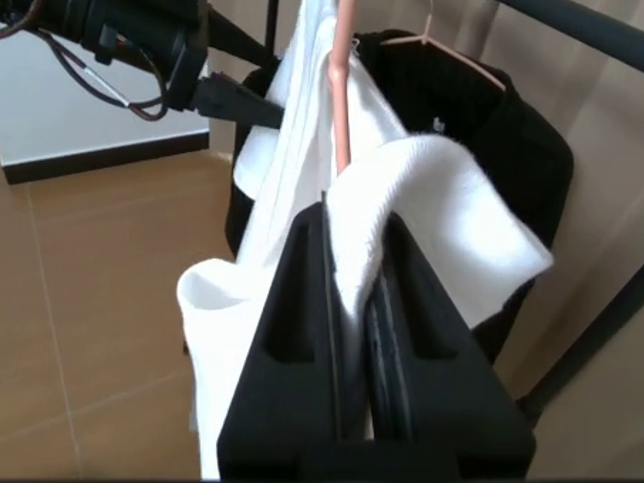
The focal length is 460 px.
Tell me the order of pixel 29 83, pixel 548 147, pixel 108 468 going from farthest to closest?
pixel 29 83
pixel 108 468
pixel 548 147

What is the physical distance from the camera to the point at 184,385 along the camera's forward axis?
4.136 feet

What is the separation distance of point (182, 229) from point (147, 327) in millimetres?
453

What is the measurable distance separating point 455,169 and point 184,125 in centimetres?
201.9

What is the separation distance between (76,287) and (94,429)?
491 mm

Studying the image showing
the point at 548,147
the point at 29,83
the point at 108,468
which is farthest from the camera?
the point at 29,83

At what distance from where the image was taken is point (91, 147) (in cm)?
184.1

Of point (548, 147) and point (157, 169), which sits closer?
point (548, 147)

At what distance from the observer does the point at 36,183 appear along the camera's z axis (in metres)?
1.748

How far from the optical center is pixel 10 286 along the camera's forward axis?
1.396 m

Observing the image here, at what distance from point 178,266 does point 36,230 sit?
20.78 inches

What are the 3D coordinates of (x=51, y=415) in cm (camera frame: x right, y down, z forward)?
(-69.2, 44.7, 114.4)

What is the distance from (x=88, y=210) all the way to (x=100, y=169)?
26.5cm

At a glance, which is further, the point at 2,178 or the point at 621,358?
the point at 2,178

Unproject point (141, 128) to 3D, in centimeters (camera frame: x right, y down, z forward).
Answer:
(-75.4, -47.3, 187.9)

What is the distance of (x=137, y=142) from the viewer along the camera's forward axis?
6.316 ft

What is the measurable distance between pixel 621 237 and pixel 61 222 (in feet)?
5.524

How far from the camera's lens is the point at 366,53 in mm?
541

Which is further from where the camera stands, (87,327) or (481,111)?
(87,327)

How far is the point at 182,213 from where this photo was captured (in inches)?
69.59

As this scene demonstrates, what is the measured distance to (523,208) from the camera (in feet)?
1.919

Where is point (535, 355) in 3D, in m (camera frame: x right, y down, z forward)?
(0.385, 0.207, 0.825)

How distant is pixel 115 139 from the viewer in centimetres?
187.1
